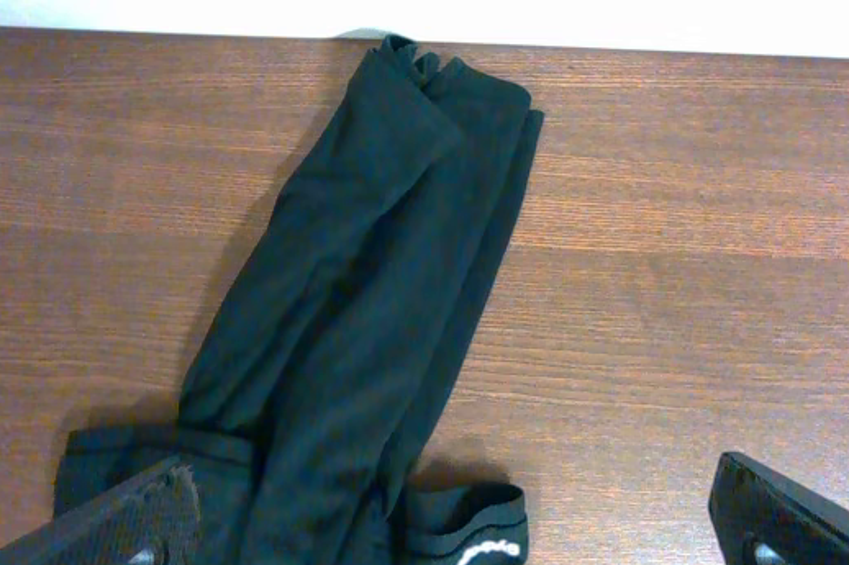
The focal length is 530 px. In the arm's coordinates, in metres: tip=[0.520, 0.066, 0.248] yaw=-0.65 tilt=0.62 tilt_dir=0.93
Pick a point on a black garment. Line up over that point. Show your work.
Black garment: at (320, 379)
Where the gripper would land: (456, 411)
Gap right in the picture: about -0.084 m
Gap up in the picture: about 0.019 m
Picture right, in the arm's axes = (cos(yaw), sin(yaw)) = (cos(-0.65), sin(-0.65)) = (0.796, -0.605)
Picture up, in the arm's axes = (-sin(yaw), cos(yaw)) = (0.605, 0.796)
Move = gap right * picture right + gap up * picture up = -0.084 * (0.796, -0.605) + 0.019 * (0.605, 0.796) = (-0.055, 0.066) m
New position = tip + move = (0.520, 0.066) + (-0.055, 0.066) = (0.465, 0.132) m
Length of the move = sqrt((-0.055)^2 + 0.066^2) = 0.086 m
Lined up to begin with (within 0.02 m)? 0.086 >= 0.02, so no
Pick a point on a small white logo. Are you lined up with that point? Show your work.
Small white logo: at (507, 547)
Where the gripper would land: (456, 411)
Gap right in the picture: about 0.033 m
Gap up in the picture: about -0.081 m
Picture right, in the arm's axes = (cos(yaw), sin(yaw)) = (cos(-0.65), sin(-0.65)) = (0.796, -0.605)
Picture up, in the arm's axes = (-sin(yaw), cos(yaw)) = (0.605, 0.796)
Move = gap right * picture right + gap up * picture up = 0.033 * (0.796, -0.605) + (-0.081) * (0.605, 0.796) = (-0.023, -0.084) m
New position = tip + move = (0.520, 0.066) + (-0.023, -0.084) = (0.497, -0.018) m
Length of the move = sqrt((-0.023)^2 + (-0.084)^2) = 0.087 m
Lined up (within 0.02 m)? 0.087 >= 0.02, so no
